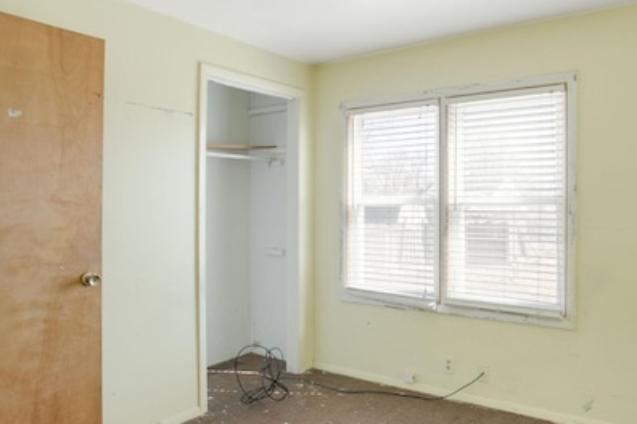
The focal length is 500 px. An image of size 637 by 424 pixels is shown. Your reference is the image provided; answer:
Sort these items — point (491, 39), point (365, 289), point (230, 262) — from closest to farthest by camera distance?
point (491, 39)
point (365, 289)
point (230, 262)

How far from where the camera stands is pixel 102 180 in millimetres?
2654

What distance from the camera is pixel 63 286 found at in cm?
249

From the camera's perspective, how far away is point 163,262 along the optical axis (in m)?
3.09

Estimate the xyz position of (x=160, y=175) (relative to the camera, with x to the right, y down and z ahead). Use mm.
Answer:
(-917, -214, 3071)

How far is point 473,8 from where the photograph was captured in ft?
9.10

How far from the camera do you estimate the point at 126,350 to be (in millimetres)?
2920

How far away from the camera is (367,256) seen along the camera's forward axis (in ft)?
12.4

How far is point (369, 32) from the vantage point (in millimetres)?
3258

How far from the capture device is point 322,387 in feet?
12.0

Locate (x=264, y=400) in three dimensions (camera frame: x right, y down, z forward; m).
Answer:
(-0.35, 1.30, 3.46)

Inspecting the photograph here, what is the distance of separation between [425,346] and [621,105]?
2.01 m

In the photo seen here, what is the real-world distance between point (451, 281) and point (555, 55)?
5.23ft

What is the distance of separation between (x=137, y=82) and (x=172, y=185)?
617mm

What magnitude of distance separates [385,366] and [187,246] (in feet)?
5.49

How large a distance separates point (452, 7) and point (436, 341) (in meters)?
2.17

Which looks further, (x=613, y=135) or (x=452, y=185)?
(x=452, y=185)

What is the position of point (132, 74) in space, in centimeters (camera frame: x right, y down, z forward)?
(-103, -77, 294)

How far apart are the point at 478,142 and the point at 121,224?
2215mm

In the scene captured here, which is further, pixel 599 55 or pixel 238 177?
pixel 238 177

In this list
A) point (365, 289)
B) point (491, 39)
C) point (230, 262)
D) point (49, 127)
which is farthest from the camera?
point (230, 262)

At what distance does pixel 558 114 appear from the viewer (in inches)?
112
